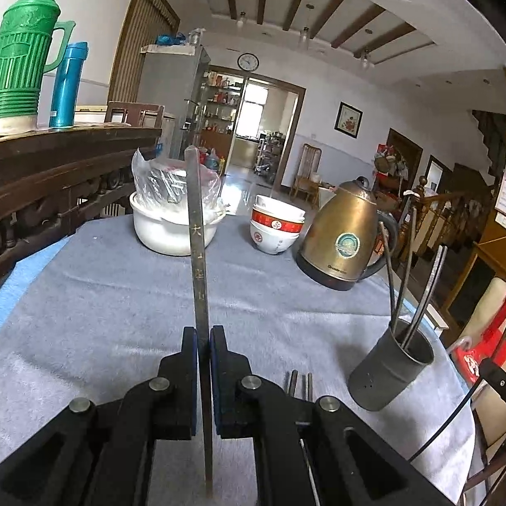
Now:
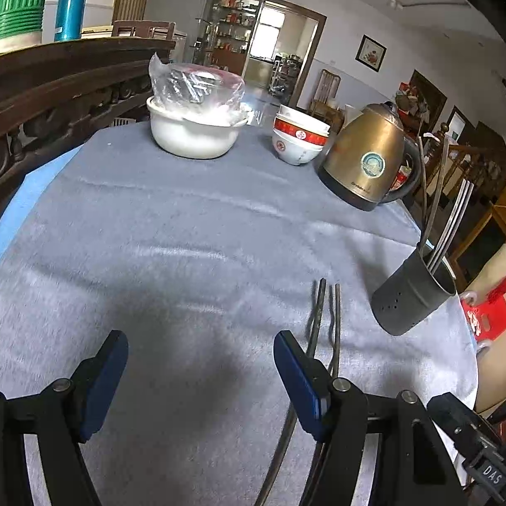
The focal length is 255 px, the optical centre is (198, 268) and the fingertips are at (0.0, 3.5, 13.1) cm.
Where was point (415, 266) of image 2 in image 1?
[387, 346]
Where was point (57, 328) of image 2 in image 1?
[41, 415]
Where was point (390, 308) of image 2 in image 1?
[366, 388]
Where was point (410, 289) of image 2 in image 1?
[384, 368]
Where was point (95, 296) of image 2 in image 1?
[76, 390]
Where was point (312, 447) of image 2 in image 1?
out of view
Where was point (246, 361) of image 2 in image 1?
[217, 454]
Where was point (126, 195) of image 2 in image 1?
[107, 294]
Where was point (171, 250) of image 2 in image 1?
[147, 350]
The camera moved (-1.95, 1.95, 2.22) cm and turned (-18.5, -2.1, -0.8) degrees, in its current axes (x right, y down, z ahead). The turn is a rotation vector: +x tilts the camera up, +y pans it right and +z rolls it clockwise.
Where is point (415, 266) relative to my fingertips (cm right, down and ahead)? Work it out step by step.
Match in image 1: (387, 346)
Lens distortion: too large to triangulate
Depth ≈ 20.6 cm
Right of the camera ≈ 24.0 cm
Down from the camera ≈ -0.2 cm
Offset = (right, down, depth) - fingertips = (24.0, -0.2, 20.6) - (0.0, 3.5, 13.1) = (24.0, -3.7, 7.5) cm
Would closing now pinch that exact spot? no
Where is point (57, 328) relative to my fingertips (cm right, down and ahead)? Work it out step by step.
Match in image 1: (41, 415)
Lens distortion: too large to triangulate
Depth ≈ 19.0 cm
Right of the camera ≈ -12.0 cm
Down from the camera ≈ 5.2 cm
Offset = (right, down, depth) - fingertips = (-12.0, 5.2, 19.0) - (0.0, 3.5, 13.1) = (-12.0, 1.7, 5.9) cm
Would closing now pinch that exact spot? no
